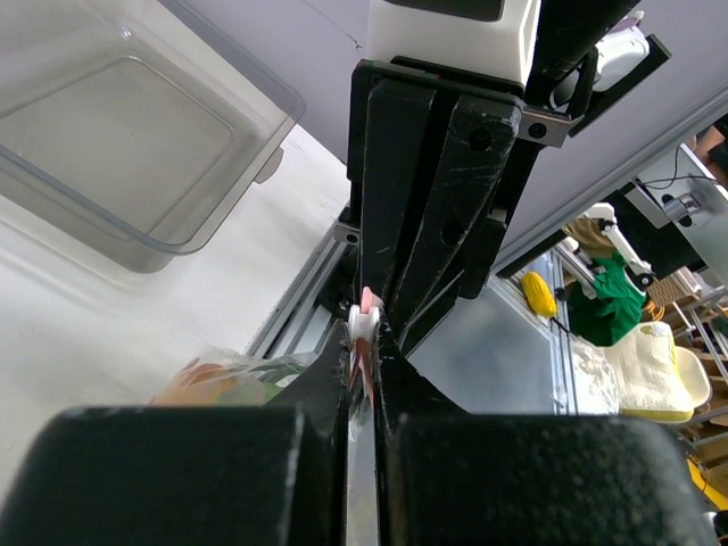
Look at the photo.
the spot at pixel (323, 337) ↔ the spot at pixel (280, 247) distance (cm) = 13.9
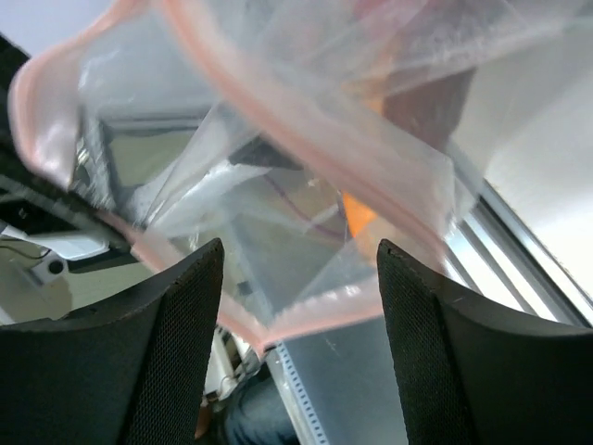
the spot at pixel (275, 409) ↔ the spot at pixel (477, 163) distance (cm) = 61.9
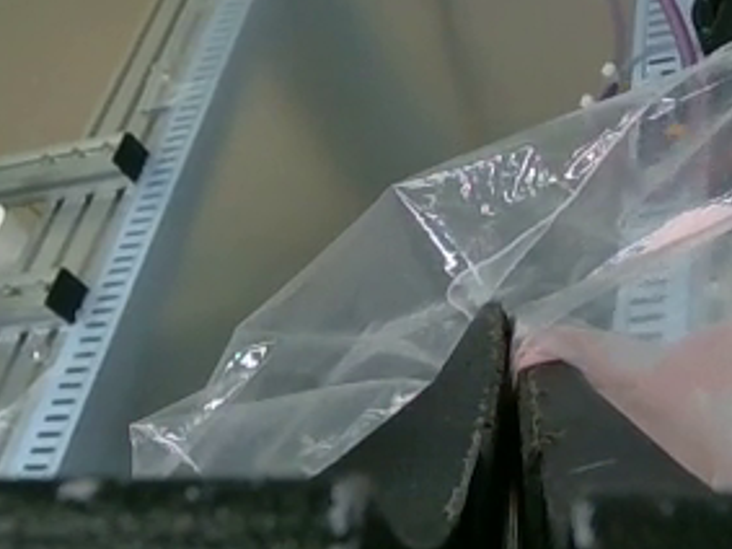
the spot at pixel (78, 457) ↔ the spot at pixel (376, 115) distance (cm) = 27.9
